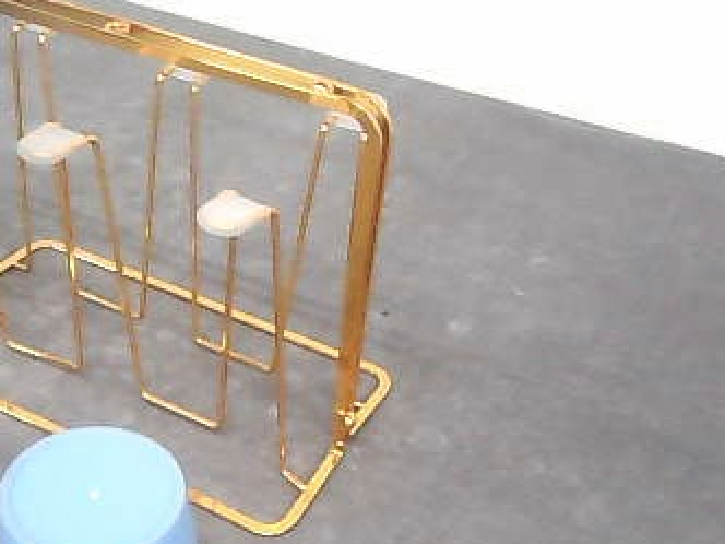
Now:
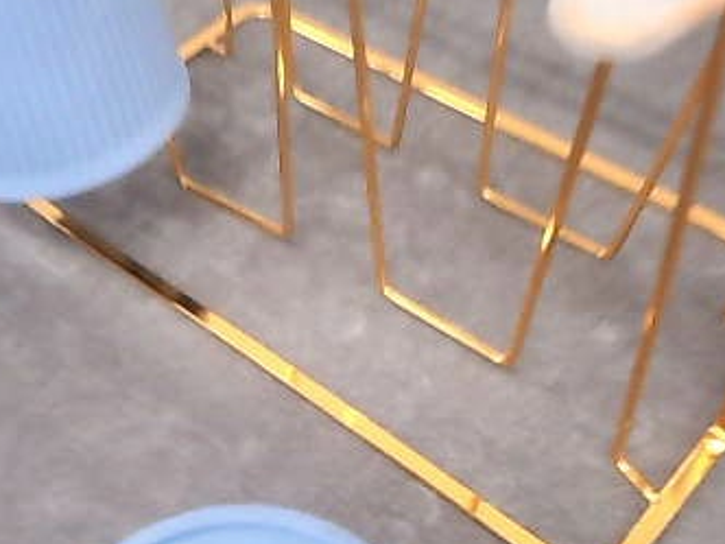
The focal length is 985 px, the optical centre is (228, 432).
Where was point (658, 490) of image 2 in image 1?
[306, 484]
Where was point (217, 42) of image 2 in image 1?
[20, 262]
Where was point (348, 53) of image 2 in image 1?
[109, 267]
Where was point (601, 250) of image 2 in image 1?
[265, 366]
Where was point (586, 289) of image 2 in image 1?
[261, 389]
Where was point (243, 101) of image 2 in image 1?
[42, 297]
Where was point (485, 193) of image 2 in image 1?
[198, 340]
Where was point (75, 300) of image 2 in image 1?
out of view
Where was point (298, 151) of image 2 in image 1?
[80, 324]
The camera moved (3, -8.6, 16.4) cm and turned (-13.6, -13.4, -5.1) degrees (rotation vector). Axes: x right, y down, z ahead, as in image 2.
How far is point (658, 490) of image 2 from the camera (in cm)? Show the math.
Match in image 1: (306, 484)
Lens distortion: small
With the camera's turn undone = (306, 484) rotated by (13.6, 13.4, 5.1) degrees = (556, 262)
Disparity in y = 262 - 490 = -228 px
Pixels from centre = 262 - 432 = -170 px
Depth = (focal length * move down - pixels from centre * move ahead) / disparity = (985 * (-8.6) - (-170) * 16.4) / (-228) = (-8471 - (-2788)) / (-228) = -5683 / (-228) = 24.9 cm
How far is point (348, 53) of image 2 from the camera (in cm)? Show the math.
Match in image 1: (109, 267)
Lens distortion: small
With the camera's turn undone = (109, 267) rotated by (13.6, 13.4, 5.1) degrees = (368, 10)
Disparity in y = 10 - 53 = -43 px
Pixels from centre = 10 - 432 = -422 px
Depth = (focal length * move down - pixels from centre * move ahead) / disparity = (985 * (-8.6) - (-422) * 16.4) / (-43) = (-8471 - (-6920.8)) / (-43) = -1550.2 / (-43) = 36.1 cm
